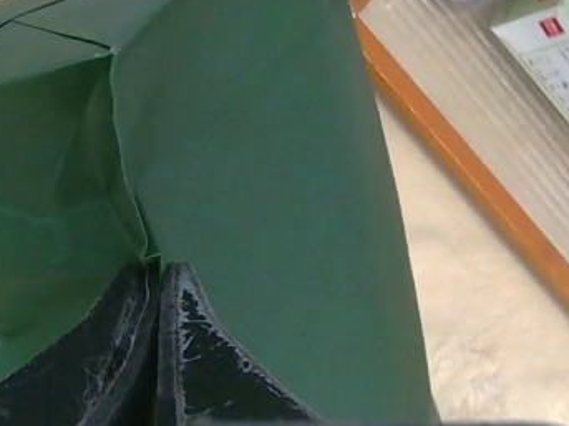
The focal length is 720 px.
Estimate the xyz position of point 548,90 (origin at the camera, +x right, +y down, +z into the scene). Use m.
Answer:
(0.181, -0.086, 0.515)

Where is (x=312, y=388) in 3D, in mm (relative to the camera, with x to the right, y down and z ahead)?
(7, 47, 198)

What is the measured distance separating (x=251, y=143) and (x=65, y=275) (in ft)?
0.188

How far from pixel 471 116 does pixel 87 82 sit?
15.82 inches

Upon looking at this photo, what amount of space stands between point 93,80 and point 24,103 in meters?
0.016

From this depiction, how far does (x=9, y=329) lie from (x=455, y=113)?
38.0cm

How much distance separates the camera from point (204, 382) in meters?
0.085

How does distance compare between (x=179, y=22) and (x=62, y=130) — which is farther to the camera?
(x=179, y=22)

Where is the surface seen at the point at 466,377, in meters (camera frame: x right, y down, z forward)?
(0.115, 0.105, 0.487)

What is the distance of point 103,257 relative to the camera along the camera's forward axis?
0.491 feet

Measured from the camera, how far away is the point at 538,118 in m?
0.535

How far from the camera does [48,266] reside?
0.155m

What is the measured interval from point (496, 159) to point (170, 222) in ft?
1.314

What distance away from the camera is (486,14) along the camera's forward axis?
496 millimetres

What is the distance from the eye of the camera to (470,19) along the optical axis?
49.8 centimetres

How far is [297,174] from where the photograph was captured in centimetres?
20.0

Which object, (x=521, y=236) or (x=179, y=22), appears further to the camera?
(x=521, y=236)

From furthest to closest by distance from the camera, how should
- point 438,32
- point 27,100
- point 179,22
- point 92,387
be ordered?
point 438,32, point 179,22, point 27,100, point 92,387

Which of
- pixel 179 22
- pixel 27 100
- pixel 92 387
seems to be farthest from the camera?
pixel 179 22

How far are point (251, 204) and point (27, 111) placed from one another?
0.204 ft

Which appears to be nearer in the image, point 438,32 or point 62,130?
point 62,130

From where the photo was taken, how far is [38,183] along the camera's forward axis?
145 mm

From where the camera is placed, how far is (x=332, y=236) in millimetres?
213
